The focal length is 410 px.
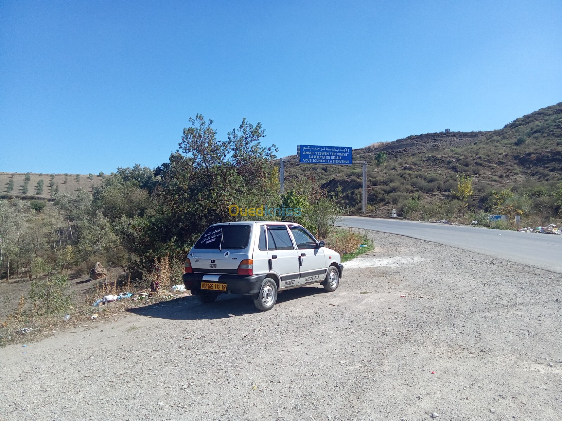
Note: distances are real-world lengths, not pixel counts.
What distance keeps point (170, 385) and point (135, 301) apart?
4.76m

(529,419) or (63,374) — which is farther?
(63,374)

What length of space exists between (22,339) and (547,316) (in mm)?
8350

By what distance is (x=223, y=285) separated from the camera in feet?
23.7

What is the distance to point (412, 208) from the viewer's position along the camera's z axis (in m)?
41.4

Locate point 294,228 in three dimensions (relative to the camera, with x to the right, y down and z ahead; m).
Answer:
(0.28, 0.40, 8.78)

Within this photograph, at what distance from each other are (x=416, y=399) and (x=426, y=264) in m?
9.13

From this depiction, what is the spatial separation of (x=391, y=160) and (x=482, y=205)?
33.3 meters

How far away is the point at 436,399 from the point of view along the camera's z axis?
393cm

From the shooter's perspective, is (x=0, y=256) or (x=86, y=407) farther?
(x=0, y=256)

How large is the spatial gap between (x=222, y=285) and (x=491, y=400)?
4.56m

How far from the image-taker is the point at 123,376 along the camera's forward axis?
15.1 feet

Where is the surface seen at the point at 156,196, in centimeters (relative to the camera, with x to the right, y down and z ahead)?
(-735, -84, 2405)

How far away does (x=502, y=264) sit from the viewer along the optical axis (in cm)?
1225

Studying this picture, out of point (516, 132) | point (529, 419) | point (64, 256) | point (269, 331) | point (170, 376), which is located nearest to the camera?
point (529, 419)

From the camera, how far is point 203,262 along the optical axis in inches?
299

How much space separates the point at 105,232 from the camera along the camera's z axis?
87.7ft

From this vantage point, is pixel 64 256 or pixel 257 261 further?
pixel 64 256

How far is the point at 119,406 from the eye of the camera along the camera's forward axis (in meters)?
3.87

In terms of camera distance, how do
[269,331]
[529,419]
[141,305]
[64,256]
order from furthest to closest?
[64,256]
[141,305]
[269,331]
[529,419]

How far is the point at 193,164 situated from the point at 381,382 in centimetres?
1063

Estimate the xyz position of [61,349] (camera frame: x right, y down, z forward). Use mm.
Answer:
(-3015, 1917, 5605)

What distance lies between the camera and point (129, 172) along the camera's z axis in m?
42.0
